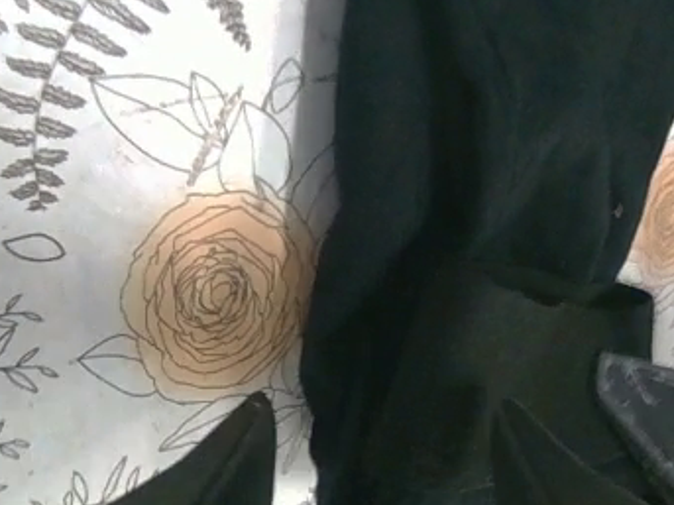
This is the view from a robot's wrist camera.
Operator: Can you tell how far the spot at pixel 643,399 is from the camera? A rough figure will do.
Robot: 0.20 meters
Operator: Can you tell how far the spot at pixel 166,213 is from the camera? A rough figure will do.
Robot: 0.15 meters
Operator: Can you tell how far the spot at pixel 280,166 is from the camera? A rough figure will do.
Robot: 0.16 meters
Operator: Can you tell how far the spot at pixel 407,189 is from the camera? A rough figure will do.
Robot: 0.17 meters
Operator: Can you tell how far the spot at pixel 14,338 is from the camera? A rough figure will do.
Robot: 0.14 meters
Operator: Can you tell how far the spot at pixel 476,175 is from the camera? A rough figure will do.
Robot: 0.17 meters
